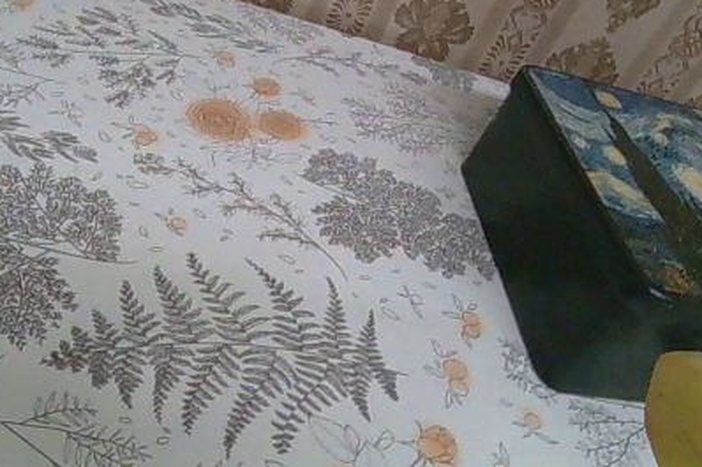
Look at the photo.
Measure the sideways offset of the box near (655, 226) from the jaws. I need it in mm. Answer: Right 177mm
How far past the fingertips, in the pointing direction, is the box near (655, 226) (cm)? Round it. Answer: About 22cm
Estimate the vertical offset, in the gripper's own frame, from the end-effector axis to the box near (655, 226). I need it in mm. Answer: Down 112mm
